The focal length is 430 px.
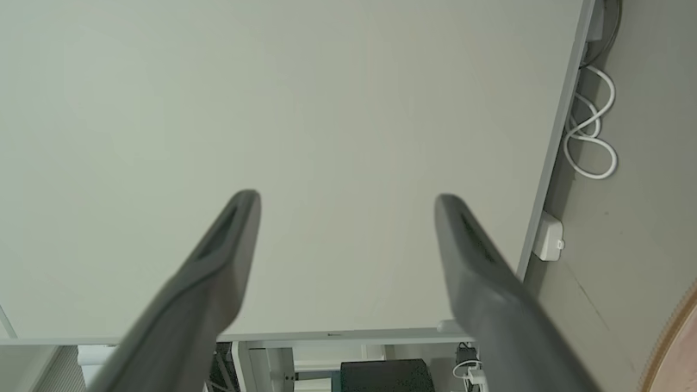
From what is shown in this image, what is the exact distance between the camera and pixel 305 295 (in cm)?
95.1

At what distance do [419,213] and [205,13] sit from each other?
0.523 meters

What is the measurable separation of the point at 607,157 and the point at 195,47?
0.727 m

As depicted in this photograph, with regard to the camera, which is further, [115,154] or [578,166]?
[578,166]

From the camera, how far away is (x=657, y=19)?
0.603 m

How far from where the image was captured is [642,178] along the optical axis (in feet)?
2.148

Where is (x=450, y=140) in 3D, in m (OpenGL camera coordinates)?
(0.185, 0.101, -0.770)

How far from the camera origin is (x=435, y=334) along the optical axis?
40.62 inches

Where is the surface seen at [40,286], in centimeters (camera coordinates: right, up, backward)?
(-65.6, -19.3, -89.1)

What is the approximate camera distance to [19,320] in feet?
3.079

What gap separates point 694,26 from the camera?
0.538 metres

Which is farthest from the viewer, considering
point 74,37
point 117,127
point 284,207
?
point 284,207

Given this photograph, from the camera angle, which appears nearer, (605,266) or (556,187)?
(605,266)

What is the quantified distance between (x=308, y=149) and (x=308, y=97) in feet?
0.318

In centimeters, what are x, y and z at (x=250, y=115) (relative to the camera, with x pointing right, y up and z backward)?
(-17.0, 13.8, -72.3)

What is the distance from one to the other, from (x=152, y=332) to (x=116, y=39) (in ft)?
2.336

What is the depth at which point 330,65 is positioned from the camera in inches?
26.97

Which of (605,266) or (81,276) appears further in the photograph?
(81,276)

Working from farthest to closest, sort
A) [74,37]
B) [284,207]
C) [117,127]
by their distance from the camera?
[284,207] → [117,127] → [74,37]

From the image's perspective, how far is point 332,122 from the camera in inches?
29.07

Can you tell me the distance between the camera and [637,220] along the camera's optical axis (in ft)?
2.202

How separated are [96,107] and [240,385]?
2.551 ft

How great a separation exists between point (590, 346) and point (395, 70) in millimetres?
649
